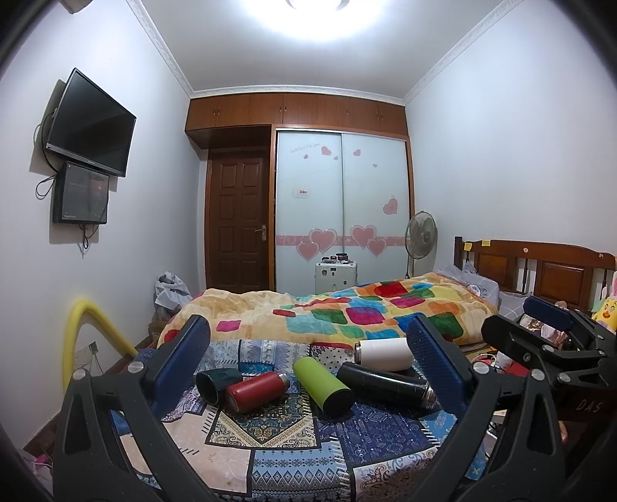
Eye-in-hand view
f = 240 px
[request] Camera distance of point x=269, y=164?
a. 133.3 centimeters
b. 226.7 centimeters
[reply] b
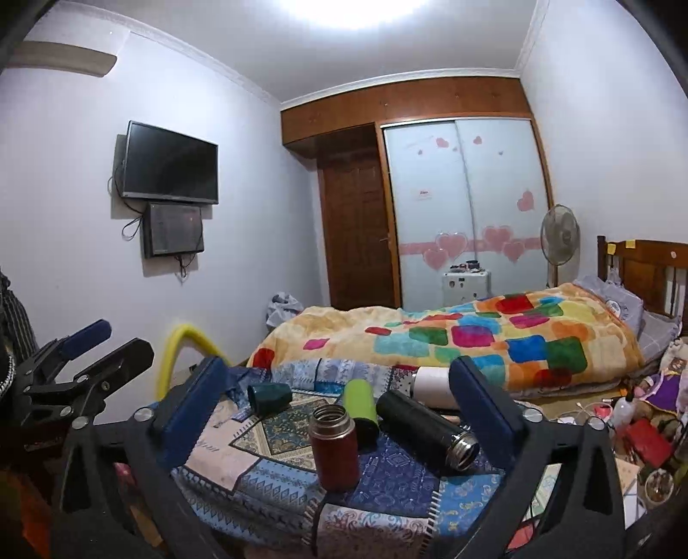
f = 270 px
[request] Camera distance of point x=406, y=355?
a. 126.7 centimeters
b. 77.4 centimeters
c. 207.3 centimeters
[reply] b
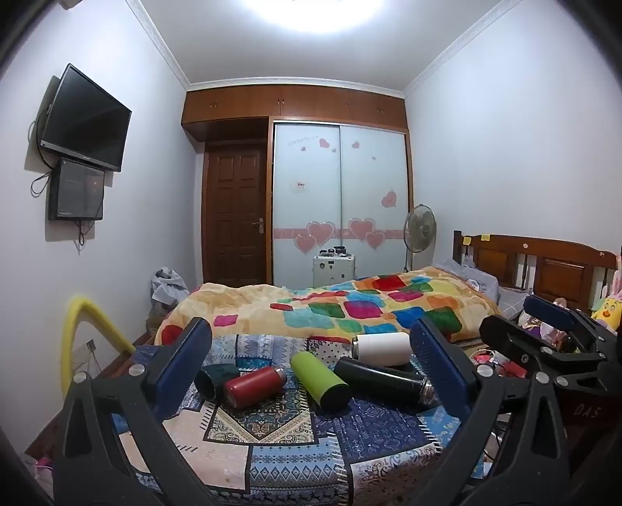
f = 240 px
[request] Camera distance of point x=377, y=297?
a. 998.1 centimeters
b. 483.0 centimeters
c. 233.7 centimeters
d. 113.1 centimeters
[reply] d
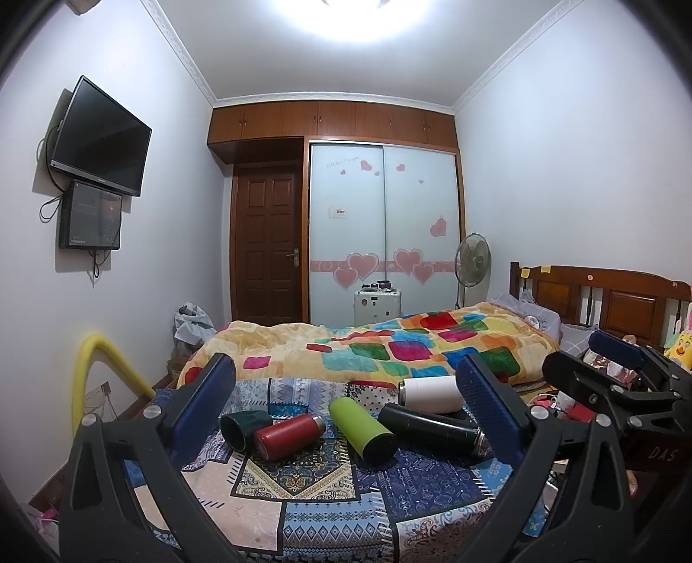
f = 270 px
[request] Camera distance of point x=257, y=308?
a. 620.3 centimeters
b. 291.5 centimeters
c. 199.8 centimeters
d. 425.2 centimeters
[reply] b
